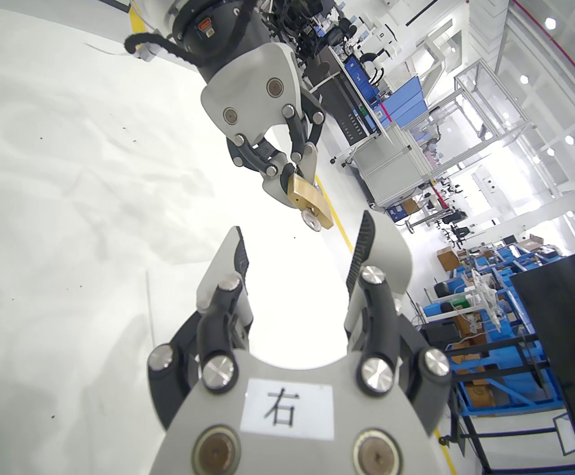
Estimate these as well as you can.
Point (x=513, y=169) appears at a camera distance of 5.085 metres.
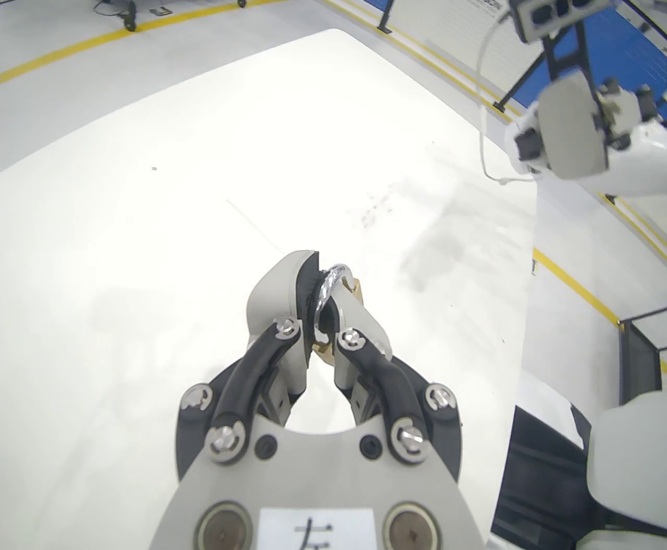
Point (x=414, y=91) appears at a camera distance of 0.530 metres.
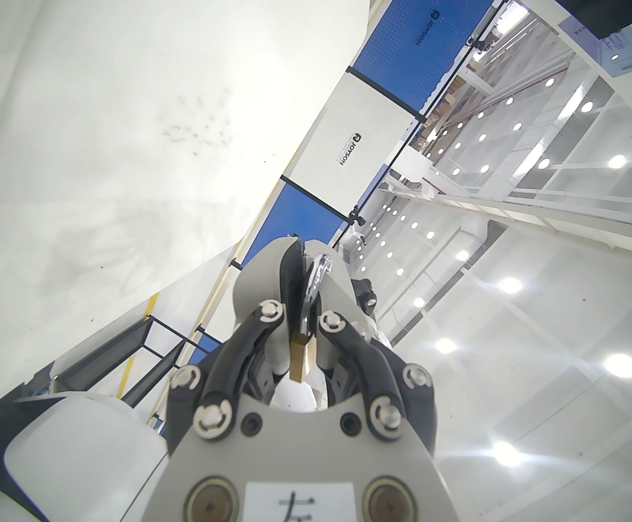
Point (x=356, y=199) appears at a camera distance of 3.151 metres.
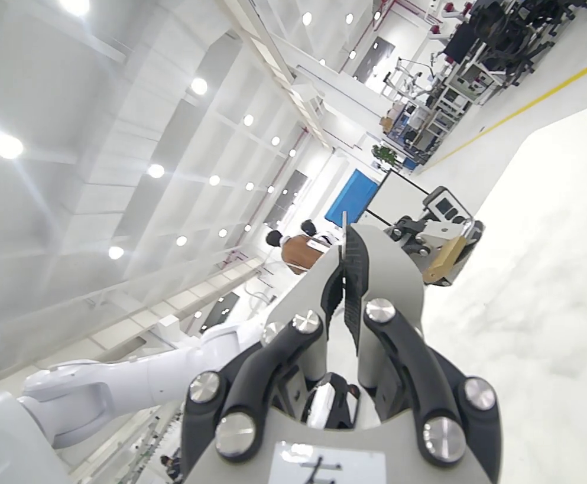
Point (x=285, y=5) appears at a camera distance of 3.569 metres.
